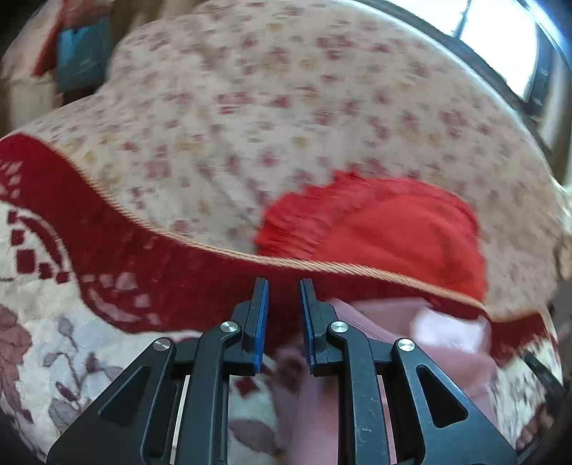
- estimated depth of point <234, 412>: 0.144 m.
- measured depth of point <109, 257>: 0.206 m.
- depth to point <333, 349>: 0.071 m.
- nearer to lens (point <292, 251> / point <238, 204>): Point <292, 251>.
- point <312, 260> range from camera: 0.240 m.
